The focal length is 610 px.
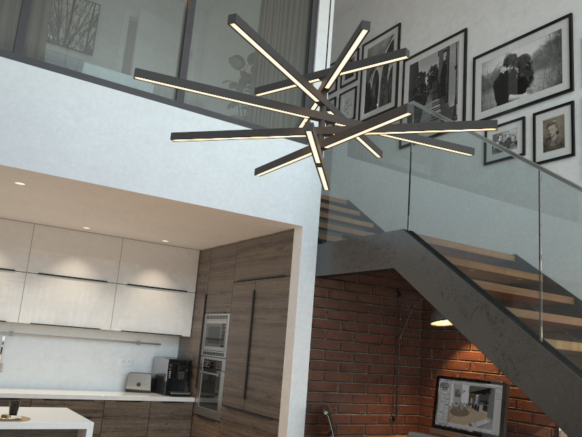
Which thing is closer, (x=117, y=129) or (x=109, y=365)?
(x=117, y=129)

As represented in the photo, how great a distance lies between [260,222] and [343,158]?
2.86 ft

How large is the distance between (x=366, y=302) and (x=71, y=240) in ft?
9.76

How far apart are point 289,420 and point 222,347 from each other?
139 centimetres

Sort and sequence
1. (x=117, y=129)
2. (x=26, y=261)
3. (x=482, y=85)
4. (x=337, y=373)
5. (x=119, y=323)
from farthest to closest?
1. (x=119, y=323)
2. (x=26, y=261)
3. (x=482, y=85)
4. (x=337, y=373)
5. (x=117, y=129)

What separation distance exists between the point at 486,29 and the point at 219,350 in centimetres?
391

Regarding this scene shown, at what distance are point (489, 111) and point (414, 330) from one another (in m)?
2.05

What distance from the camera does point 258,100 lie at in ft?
6.17

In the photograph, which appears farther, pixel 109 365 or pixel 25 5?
pixel 109 365

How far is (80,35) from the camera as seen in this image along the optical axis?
427 centimetres

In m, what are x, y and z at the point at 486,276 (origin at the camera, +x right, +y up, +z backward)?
(1.15, -0.34, -3.53)

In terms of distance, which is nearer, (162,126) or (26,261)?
(162,126)

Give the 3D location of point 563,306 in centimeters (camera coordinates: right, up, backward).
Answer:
(139, -45, -307)

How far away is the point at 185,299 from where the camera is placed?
21.5 ft

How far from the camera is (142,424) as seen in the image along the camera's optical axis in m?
5.86

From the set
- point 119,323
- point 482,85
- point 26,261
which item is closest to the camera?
point 482,85

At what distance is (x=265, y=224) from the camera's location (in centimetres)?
502

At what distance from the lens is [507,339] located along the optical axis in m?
3.27

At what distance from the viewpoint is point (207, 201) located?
455cm

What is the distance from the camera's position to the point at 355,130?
177 cm

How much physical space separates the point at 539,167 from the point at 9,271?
470 cm

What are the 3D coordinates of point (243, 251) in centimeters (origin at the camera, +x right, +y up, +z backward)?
(-46, -32, -583)

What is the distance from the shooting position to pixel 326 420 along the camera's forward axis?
4.84m
